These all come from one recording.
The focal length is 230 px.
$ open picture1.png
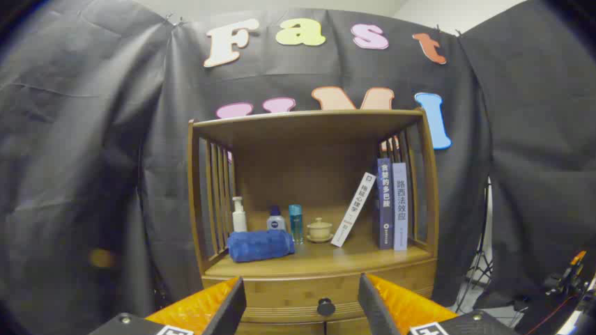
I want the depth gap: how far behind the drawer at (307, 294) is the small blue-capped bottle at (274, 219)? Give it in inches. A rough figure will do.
~13 inches.
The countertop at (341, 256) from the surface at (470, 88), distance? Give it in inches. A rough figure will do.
~50 inches.
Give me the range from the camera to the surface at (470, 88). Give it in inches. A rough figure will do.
~38 inches.
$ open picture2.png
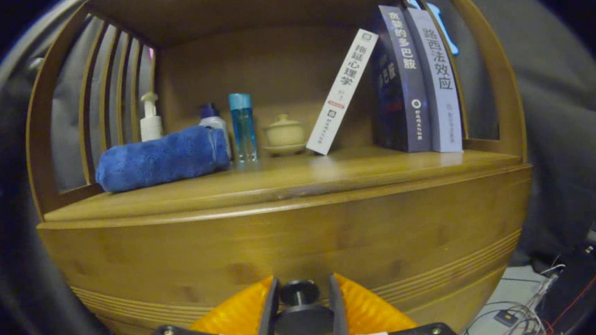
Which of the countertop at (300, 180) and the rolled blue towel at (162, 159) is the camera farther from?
The rolled blue towel.
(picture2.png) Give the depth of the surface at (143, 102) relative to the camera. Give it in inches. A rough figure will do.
~14 inches.
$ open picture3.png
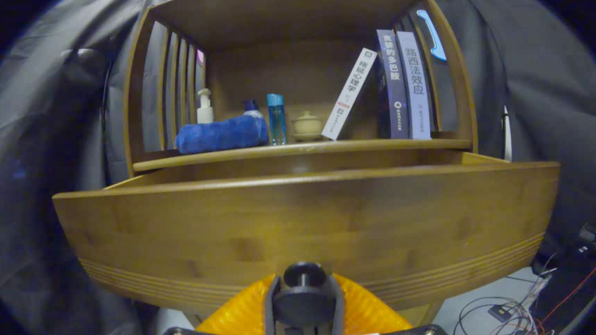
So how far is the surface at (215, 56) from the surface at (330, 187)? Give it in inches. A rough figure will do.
~27 inches.
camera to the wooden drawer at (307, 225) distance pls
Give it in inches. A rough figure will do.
~5 inches.
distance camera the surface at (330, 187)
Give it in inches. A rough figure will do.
~5 inches.
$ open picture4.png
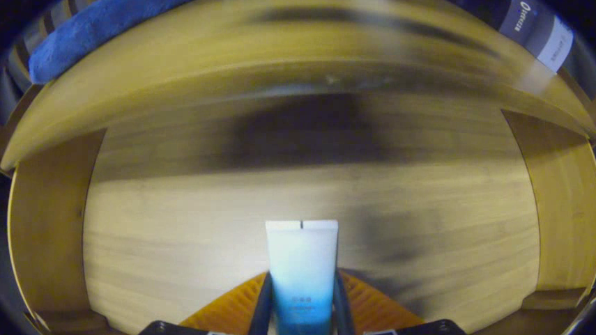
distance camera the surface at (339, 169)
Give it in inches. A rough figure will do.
~7 inches.
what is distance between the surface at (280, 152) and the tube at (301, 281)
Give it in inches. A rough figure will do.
~4 inches.
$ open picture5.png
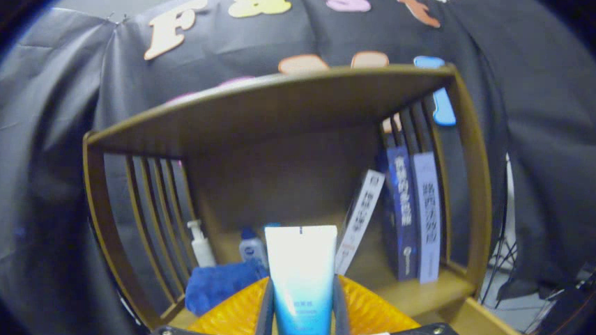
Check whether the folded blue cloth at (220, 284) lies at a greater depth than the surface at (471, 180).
Yep.
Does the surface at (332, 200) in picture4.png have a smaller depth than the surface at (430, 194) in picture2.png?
Nope.
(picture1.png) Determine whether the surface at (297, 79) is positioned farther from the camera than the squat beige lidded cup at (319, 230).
Yep.
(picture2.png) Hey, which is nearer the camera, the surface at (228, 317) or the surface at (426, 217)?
The surface at (228, 317).
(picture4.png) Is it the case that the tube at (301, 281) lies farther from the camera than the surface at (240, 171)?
Nope.
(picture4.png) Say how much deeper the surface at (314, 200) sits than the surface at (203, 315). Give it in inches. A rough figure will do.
~4 inches.
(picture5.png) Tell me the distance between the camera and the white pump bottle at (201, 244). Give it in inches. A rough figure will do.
~19 inches.
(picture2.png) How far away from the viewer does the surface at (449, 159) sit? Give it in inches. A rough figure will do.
~7 inches.
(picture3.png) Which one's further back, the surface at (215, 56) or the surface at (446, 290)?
The surface at (215, 56).
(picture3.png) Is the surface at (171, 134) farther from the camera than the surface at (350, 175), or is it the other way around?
The surface at (171, 134).
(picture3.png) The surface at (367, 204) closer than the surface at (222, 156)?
Yep.
